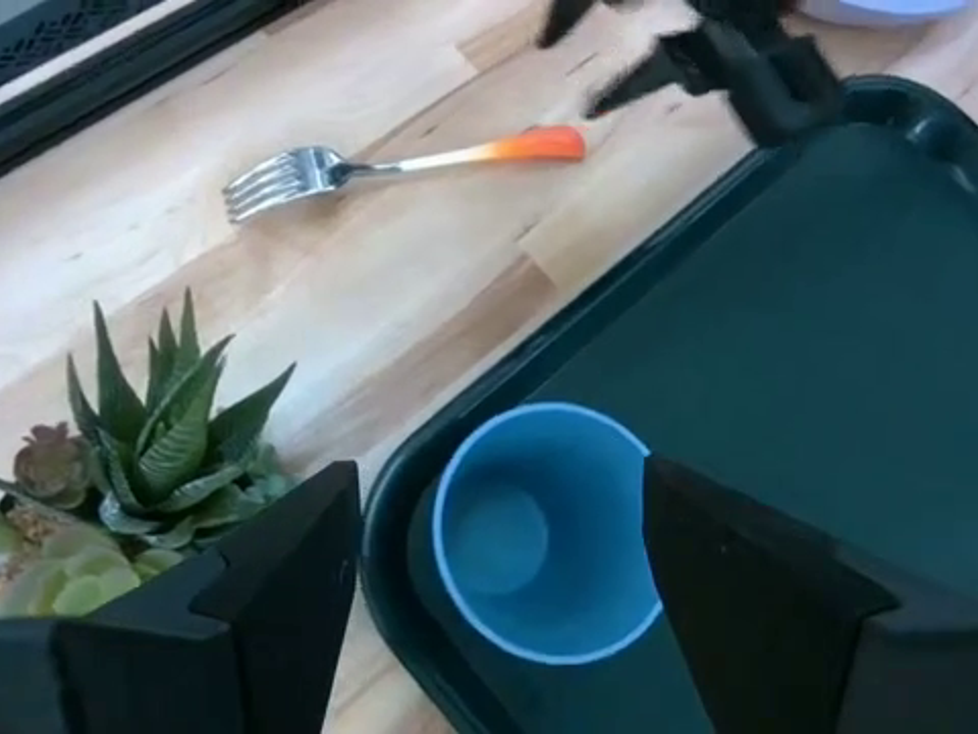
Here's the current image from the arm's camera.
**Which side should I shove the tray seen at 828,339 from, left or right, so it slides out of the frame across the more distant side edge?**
right

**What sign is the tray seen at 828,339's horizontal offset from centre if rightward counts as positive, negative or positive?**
positive

